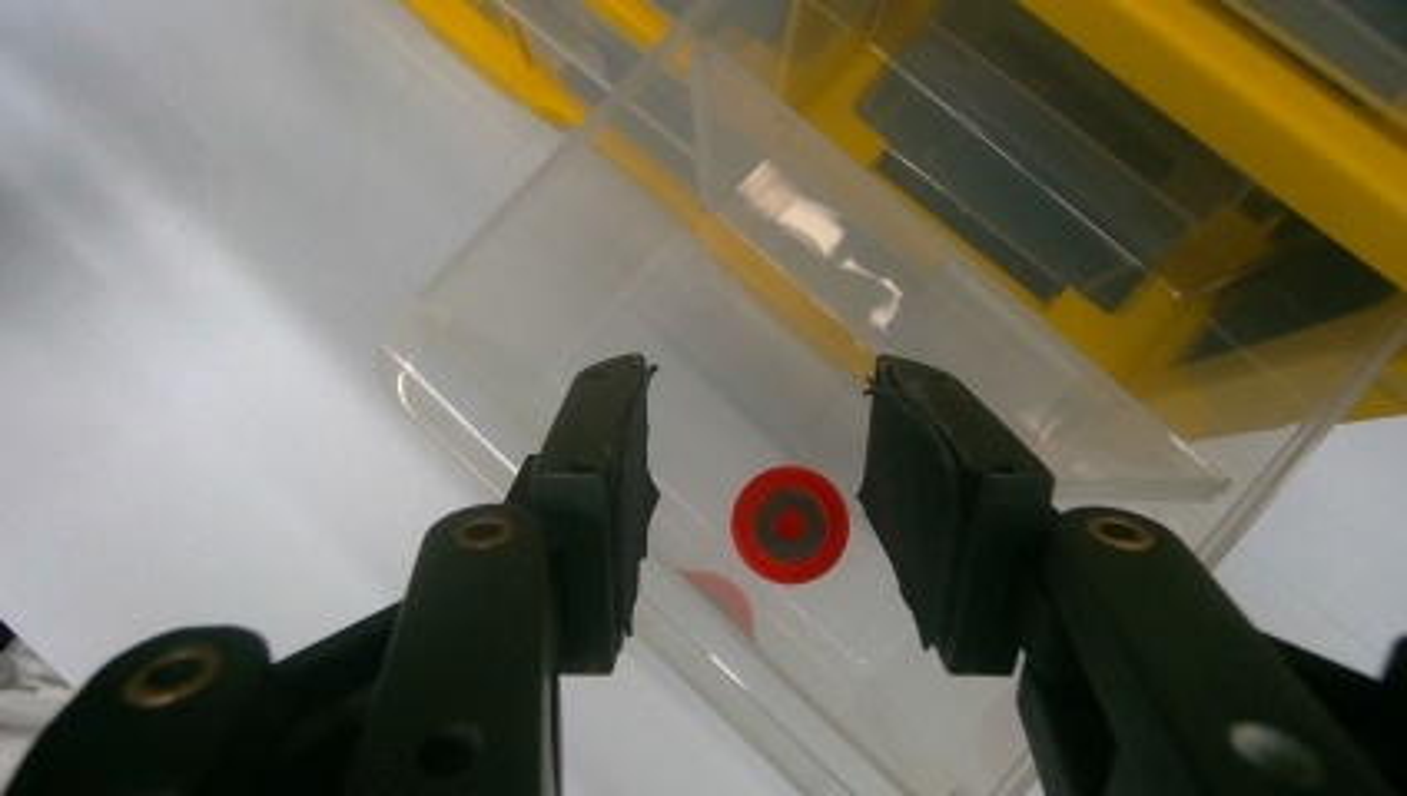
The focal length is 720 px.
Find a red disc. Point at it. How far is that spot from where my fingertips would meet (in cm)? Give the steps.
Where the fingertips would meet: pixel (758, 453), depth ≈ 11.2 cm
Red disc: pixel (788, 509), depth ≈ 17.9 cm
Forward = object depth - fingertip depth = 17.9 - 11.2 = 6.7 cm
Right of the fingertips ≈ 1.3 cm
Down from the fingertips ≈ 1.9 cm
Straight-line distance = sqrt(forward^2 + right^2 + down^2) = sqrt(6.7^2 + 1.3^2 + 1.9^2) = 7.1 cm
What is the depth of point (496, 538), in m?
0.072
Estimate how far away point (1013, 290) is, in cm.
19.4
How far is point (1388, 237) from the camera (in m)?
0.100
